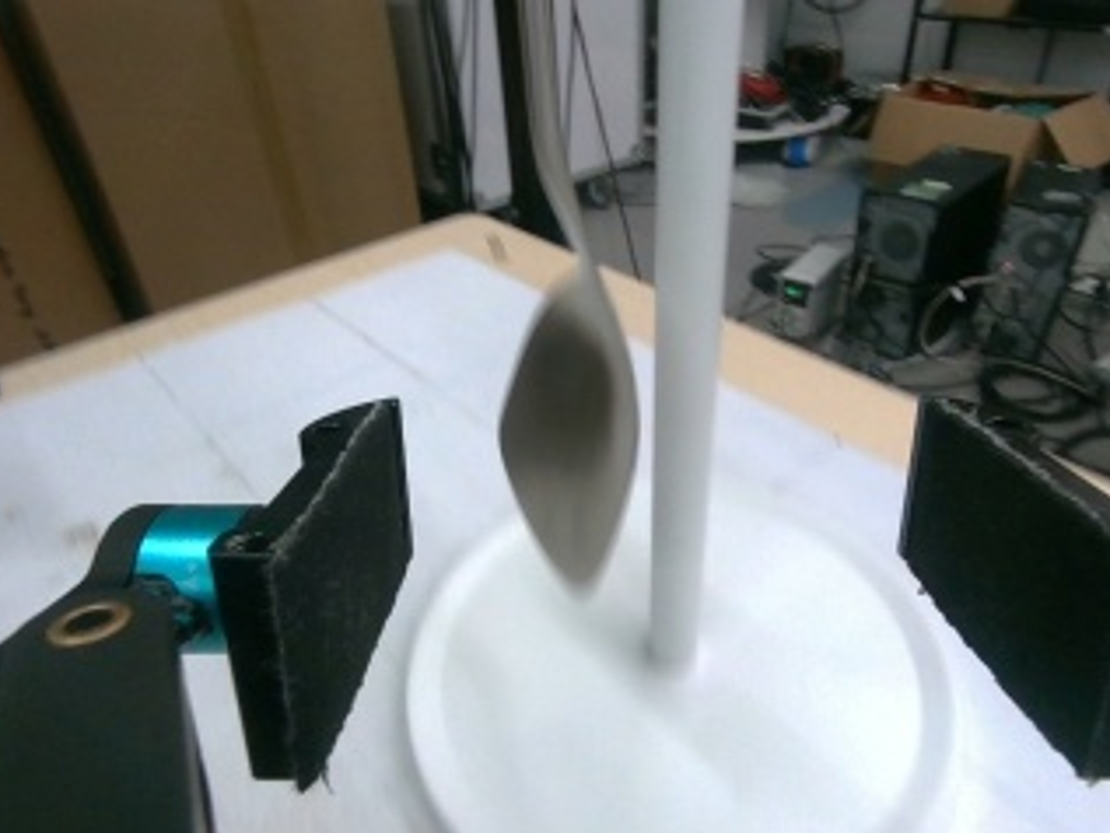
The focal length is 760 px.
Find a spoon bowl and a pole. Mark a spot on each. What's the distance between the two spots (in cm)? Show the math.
Spoon bowl: at (572, 428), depth ≈ 21.6 cm
Pole: at (695, 330), depth ≈ 21.1 cm
Gap across the image ≈ 4.3 cm
Depth gap = 21.6 − 21.1 = 0.5 cm
Straight-line distance = √(gap across the image² + depth gap²) = √(4.3² + 0.5²) = 4.3 cm
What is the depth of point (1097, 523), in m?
0.07
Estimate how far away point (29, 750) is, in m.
0.05
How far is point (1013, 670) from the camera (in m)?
0.08
